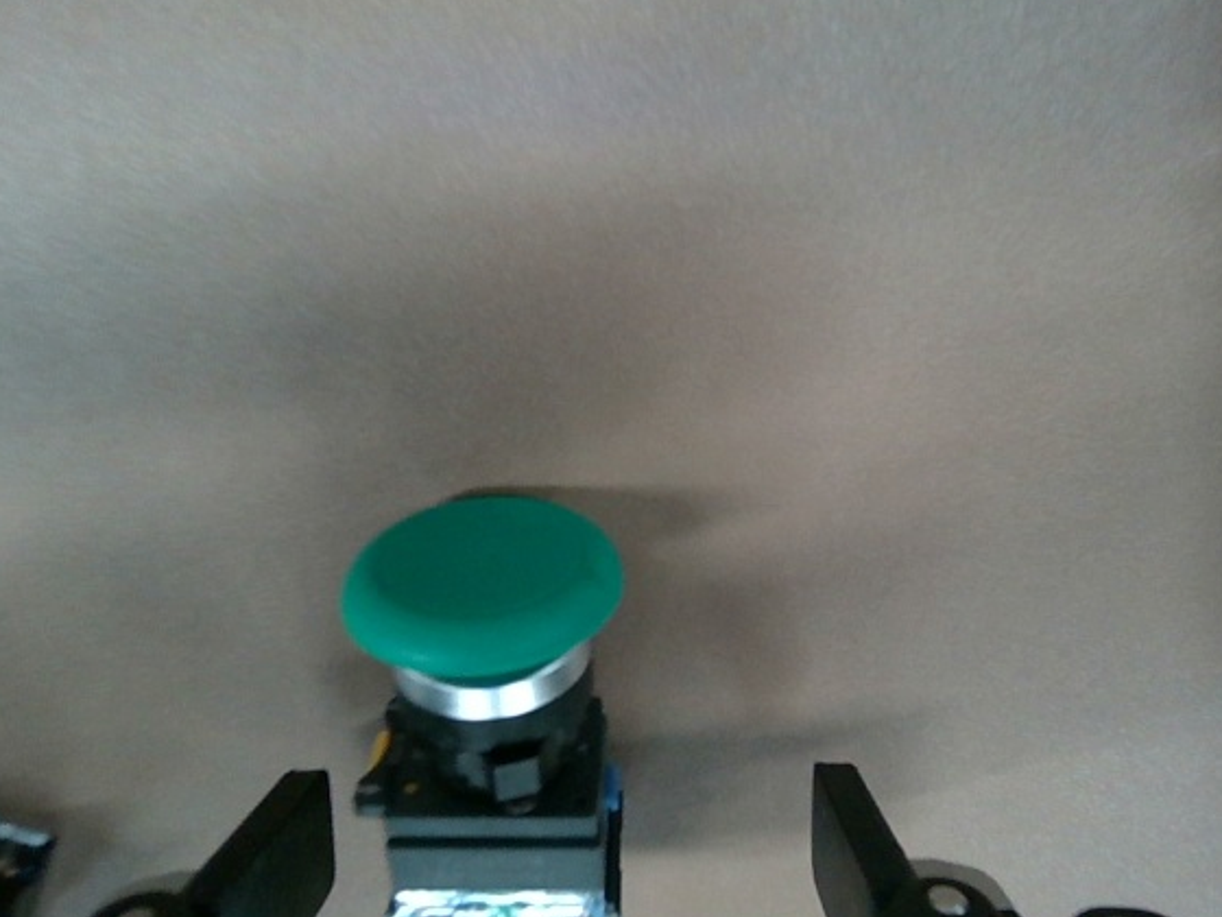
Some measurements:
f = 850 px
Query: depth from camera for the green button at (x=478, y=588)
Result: 11.5 centimetres
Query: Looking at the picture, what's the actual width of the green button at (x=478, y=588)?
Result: 3.8 centimetres
